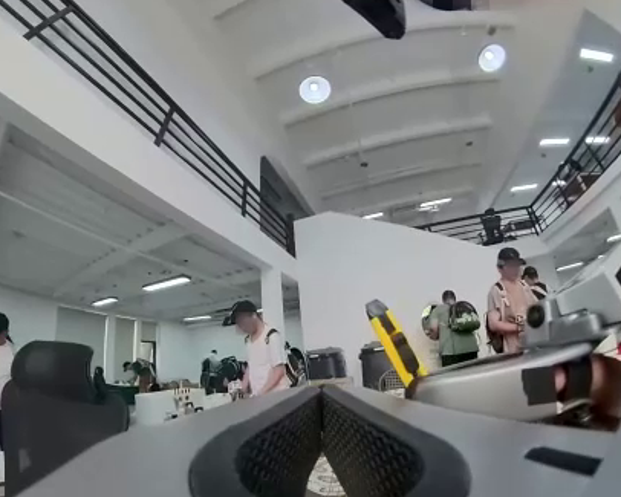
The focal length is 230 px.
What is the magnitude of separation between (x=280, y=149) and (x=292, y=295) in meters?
3.452

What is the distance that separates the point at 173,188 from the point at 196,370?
5.471 meters

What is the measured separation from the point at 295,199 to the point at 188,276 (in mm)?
3718

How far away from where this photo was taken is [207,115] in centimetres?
307.2

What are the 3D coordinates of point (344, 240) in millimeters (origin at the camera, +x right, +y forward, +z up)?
(648, 4333, 152)

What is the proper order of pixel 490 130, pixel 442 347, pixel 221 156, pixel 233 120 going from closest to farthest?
pixel 442 347 < pixel 221 156 < pixel 233 120 < pixel 490 130

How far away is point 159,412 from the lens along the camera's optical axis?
289.9 centimetres

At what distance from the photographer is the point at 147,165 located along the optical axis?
5.594 feet

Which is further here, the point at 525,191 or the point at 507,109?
the point at 525,191

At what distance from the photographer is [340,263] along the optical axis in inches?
163.43

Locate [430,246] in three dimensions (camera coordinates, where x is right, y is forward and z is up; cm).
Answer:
(209.7, 375.3, 6.5)

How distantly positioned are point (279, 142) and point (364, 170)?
2615mm

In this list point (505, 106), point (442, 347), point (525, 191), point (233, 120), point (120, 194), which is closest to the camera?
point (120, 194)

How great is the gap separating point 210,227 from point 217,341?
4.466 metres

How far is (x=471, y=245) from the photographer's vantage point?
353.7 cm

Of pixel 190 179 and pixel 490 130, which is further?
pixel 490 130

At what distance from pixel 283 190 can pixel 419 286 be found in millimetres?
4034

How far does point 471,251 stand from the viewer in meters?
3.491

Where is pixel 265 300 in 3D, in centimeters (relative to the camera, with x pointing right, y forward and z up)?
(-68.4, 335.7, -77.3)

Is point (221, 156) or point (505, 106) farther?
point (505, 106)

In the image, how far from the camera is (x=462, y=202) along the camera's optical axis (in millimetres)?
7124

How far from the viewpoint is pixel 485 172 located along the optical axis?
20.298ft

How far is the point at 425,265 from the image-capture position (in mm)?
3640
